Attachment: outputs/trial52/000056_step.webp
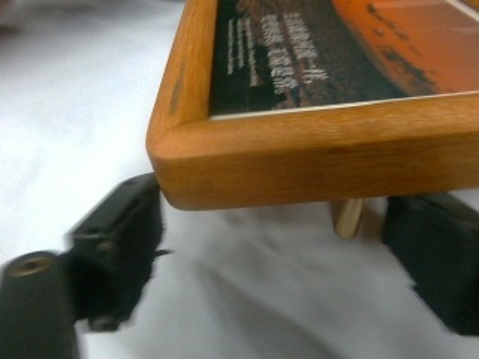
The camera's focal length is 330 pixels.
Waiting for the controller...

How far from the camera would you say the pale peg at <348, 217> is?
112 mm, roughly.
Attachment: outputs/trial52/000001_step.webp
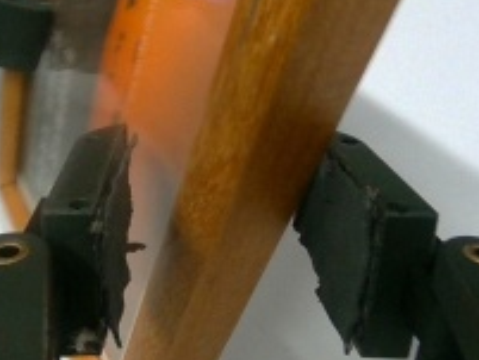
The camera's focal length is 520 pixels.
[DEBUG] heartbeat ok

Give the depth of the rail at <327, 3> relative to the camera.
The depth is 66 mm.
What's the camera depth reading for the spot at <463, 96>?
It's 235 mm away.
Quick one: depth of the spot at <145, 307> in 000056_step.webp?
I'd estimate 113 mm.
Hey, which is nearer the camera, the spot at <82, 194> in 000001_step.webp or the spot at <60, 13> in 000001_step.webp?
The spot at <82, 194> in 000001_step.webp is nearer the lens.
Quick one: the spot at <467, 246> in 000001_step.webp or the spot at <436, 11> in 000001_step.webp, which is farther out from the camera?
the spot at <436, 11> in 000001_step.webp
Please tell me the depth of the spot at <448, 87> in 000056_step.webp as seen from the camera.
Roughly 80 mm.
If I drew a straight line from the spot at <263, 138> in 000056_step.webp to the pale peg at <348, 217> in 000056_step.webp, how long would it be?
About 59 mm apart.
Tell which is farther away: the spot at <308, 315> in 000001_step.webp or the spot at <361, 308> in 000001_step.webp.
The spot at <308, 315> in 000001_step.webp sits farther back.
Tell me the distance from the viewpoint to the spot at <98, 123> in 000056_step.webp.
Maybe 162 mm.
